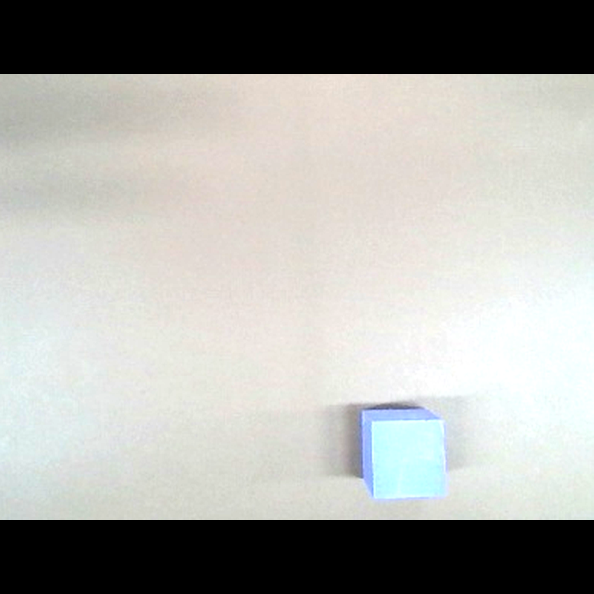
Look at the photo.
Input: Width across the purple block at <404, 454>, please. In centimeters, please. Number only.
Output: 6.7
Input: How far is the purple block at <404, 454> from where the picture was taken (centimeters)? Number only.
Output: 47.5
